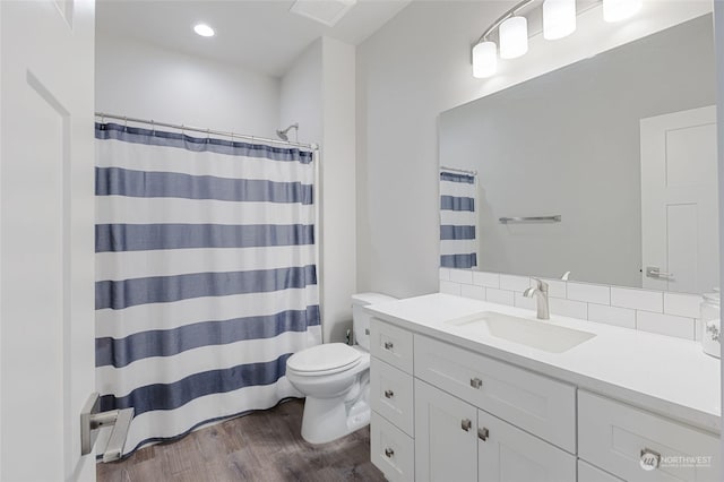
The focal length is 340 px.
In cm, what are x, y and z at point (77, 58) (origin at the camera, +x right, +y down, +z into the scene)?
(-47, -30, 56)

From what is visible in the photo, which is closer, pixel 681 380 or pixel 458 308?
pixel 681 380

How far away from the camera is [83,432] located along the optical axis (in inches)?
21.6

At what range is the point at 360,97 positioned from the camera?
2.59 metres

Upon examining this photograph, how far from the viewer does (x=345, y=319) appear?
265 centimetres

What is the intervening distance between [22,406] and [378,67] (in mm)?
2526

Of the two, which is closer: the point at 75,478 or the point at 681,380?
the point at 75,478

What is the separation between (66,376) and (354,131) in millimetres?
2424

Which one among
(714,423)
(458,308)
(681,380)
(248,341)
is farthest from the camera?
(248,341)

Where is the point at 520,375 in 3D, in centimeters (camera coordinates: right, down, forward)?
(47, 40, 101)

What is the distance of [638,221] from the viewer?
1226mm

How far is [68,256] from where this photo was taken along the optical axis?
502 millimetres

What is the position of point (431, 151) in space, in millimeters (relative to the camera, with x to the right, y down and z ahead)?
(413, -534, 2004)

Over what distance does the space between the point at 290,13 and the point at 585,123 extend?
1.91 metres

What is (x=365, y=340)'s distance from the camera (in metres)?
2.28

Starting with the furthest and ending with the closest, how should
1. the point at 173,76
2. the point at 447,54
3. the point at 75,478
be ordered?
the point at 173,76
the point at 447,54
the point at 75,478

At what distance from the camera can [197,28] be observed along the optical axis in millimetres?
2404

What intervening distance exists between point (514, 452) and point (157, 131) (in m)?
2.31

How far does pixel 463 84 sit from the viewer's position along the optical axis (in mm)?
1810

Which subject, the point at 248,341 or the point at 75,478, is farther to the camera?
the point at 248,341

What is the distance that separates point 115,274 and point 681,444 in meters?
2.34

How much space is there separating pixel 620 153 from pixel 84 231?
5.36 feet

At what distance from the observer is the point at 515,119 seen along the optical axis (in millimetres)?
1586
